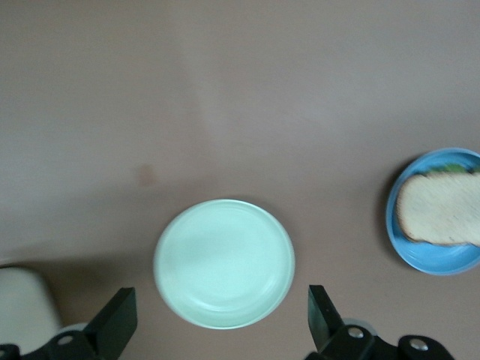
**Question:** how far till the fingertips are even with the blue plate seen at (432, 259)
[millimetres]
**Answer:** 296 millimetres

**Question:** Where do I need to move, side to side and up and down, to be pointing at the bread slice seen at (437, 202)? [millimetres]
**Answer:** right 304 millimetres, then up 9 millimetres

**Question:** Which way should the end effector shift to line up with the blue plate seen at (432, 259), left or right?
**Answer:** right

**Question:** What is the remaining forward travel for the fingers to reach the bread slice seen at (437, 202)? [millimetres]
**Answer:** 273 millimetres

